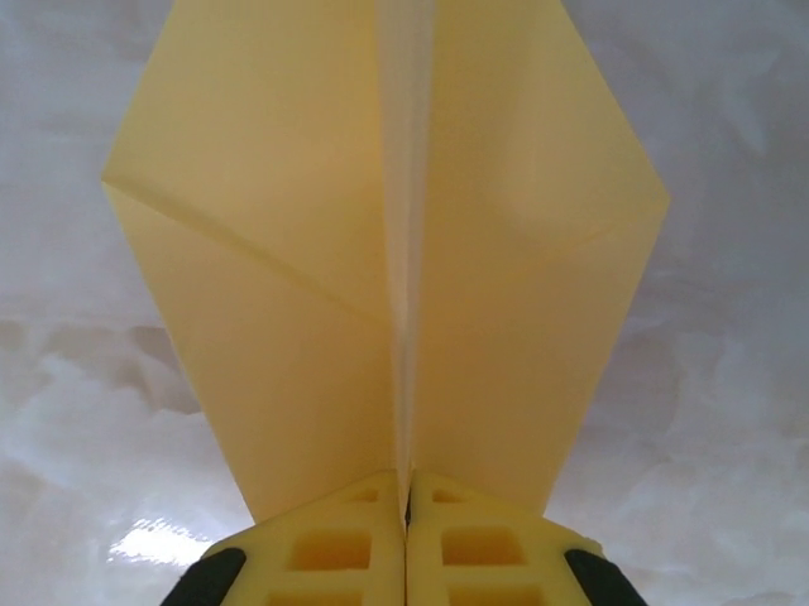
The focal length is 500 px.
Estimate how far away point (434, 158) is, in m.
0.122
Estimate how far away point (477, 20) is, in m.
0.121
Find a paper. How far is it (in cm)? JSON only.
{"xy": [291, 126], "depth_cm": 12.0}
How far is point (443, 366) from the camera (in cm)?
12.1
